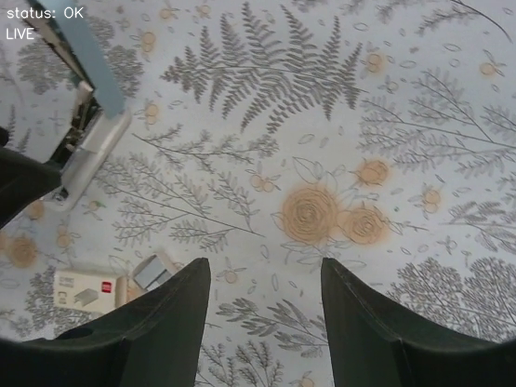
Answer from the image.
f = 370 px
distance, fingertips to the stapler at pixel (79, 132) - 21 cm.
